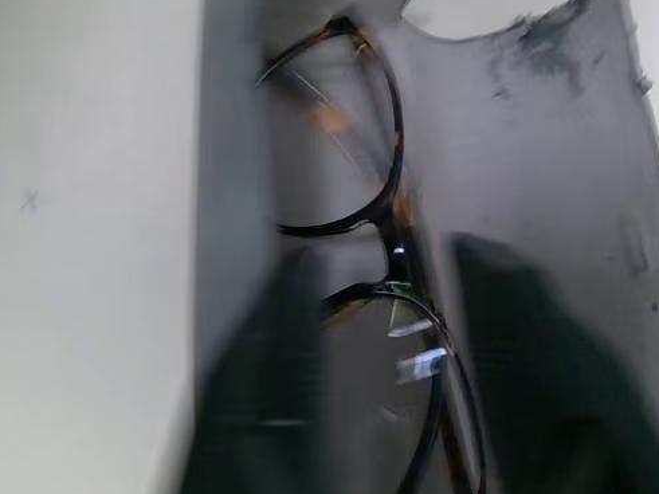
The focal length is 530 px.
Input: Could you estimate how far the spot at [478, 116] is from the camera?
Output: 0.158 meters
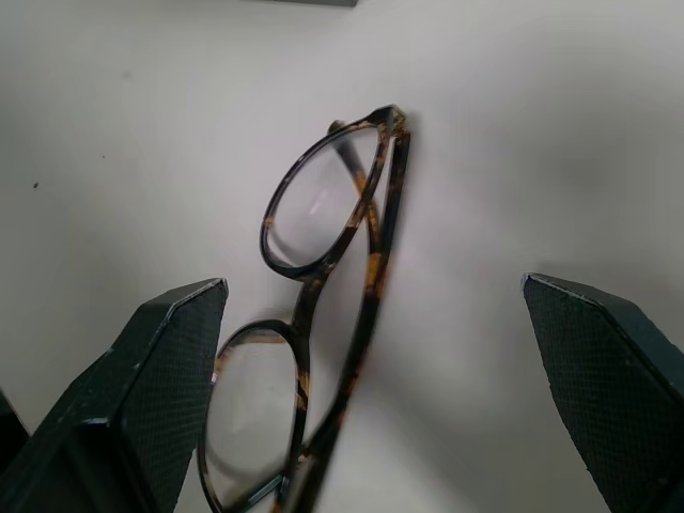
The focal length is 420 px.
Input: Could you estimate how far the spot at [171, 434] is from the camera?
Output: 0.069 meters
